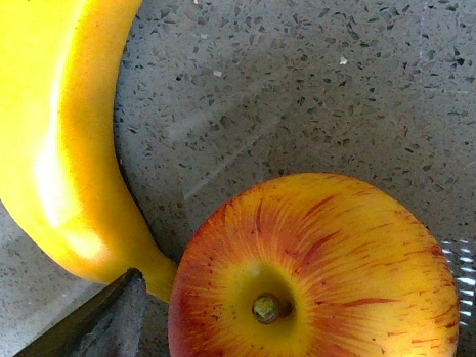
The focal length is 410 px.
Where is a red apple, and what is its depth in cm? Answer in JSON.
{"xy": [314, 319], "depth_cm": 8.4}
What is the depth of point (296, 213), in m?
0.09
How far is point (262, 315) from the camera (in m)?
0.09
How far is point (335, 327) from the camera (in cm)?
8.1
